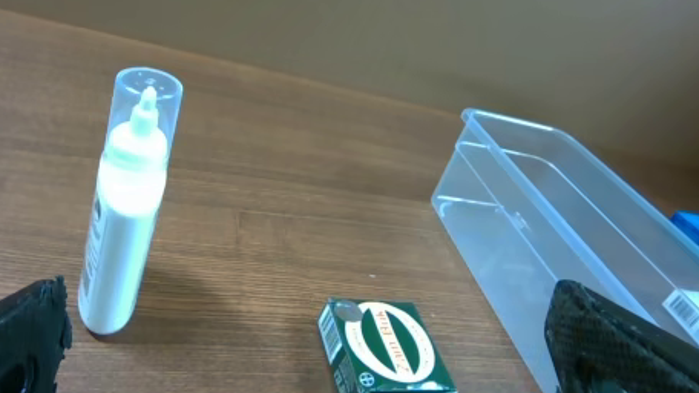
> how should the end effector move to reach the green box seen at (379, 347), relative to itself
(in cm) Reply in plain English.
Getting the fingertips onto the green box seen at (379, 347) requires moving 3.9 centimeters to the right, 16.4 centimeters down and 12.8 centimeters forward.
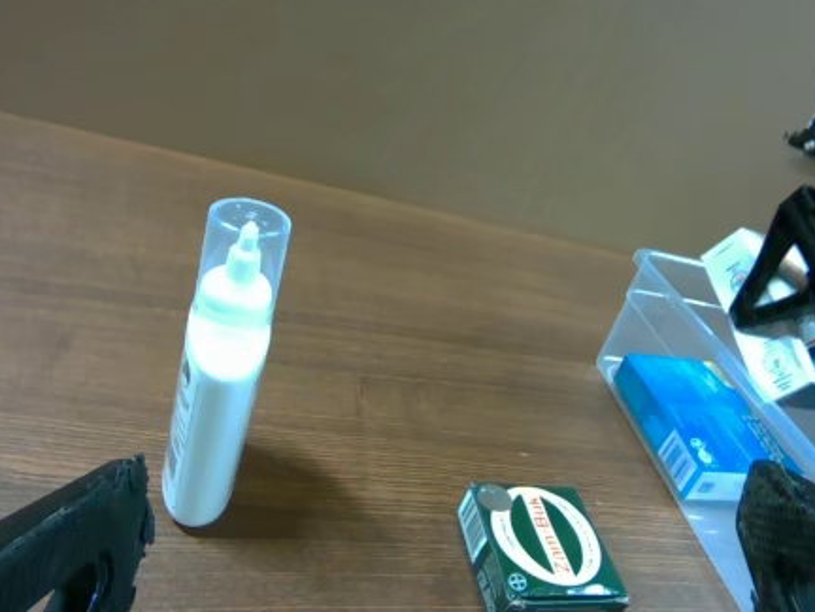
> how should the end effector move to reach the green box seen at (532, 544), relative to itself
(in cm) Reply in plain English.
Getting the fingertips onto the green box seen at (532, 544) requires moving 3.9 centimeters to the right, 16.3 centimeters down and 12.7 centimeters forward.
